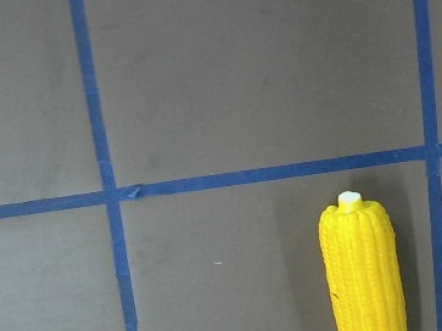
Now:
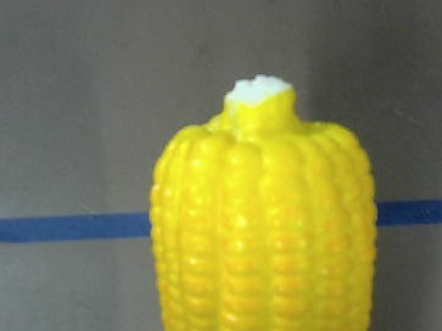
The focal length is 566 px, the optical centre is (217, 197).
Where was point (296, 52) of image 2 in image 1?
[314, 77]
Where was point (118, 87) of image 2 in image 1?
[221, 105]
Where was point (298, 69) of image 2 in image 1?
[316, 86]
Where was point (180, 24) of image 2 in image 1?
[251, 69]
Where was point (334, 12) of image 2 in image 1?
[333, 54]
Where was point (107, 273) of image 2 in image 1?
[221, 206]
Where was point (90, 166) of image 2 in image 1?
[209, 148]
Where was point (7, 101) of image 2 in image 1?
[163, 118]
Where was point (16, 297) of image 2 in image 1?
[173, 224]
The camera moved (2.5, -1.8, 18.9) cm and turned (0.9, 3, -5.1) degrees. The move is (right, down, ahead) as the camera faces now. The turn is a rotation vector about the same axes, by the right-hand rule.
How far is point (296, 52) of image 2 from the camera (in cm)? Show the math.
Match in image 1: (314, 77)
Lens distortion: small
Without the rotation = (314, 77) rotated by (-0.9, -3, 5.1) degrees = (293, 95)
Parallax in y = 95 - 52 = 43 px
Pixels from centre = 95 - 197 = -102 px
Depth = (focal length * move down - pixels from centre * move ahead) / parallax = (566 * (-1.8) - (-102) * 18.9) / 43 = (-1018.8 - (-1927.8)) / 43 = 909 / 43 = 21.1 cm
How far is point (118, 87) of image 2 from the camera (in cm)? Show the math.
Match in image 1: (221, 105)
Lens distortion: small
Without the rotation = (221, 105) rotated by (-0.9, -3, 5.1) degrees = (199, 113)
Parallax in x = 199 - 118 = 81 px
Pixels from centre = 199 - 217 = -18 px
Depth = (focal length * move right - pixels from centre * move ahead) / parallax = (566 * 2.5 - (-18) * 18.9) / 81 = (1415 - (-340.2)) / 81 = 1755.2 / 81 = 21.7 cm
